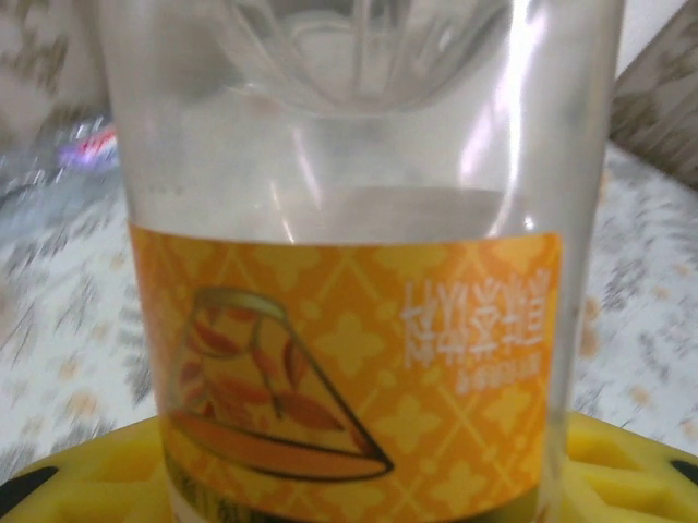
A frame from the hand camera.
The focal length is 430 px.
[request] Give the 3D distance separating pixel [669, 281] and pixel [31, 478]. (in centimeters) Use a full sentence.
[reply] The distance from pixel [669, 281] to pixel [31, 478] is 56.6 cm.
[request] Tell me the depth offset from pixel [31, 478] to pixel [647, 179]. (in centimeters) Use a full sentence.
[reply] The additional distance from the camera to pixel [647, 179], beyond pixel [31, 478], is 50.8 cm.
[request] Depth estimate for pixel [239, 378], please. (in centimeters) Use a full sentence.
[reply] Measured from the camera, pixel [239, 378] is 5.2 cm away.
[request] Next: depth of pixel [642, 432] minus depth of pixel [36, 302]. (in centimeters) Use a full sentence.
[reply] Compared with pixel [36, 302], pixel [642, 432] is farther from the lens by 5.0 cm.
